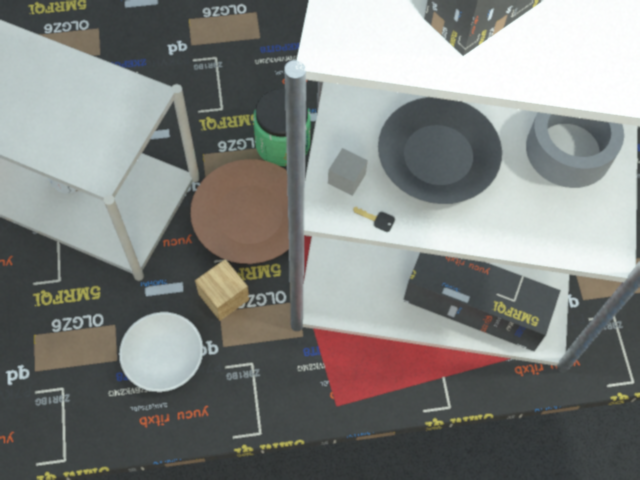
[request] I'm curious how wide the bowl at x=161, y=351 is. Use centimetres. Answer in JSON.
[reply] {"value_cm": 12}
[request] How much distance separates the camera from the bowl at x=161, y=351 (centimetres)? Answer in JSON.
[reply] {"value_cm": 139}
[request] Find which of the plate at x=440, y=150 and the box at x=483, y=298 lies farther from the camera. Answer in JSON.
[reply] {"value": "box"}
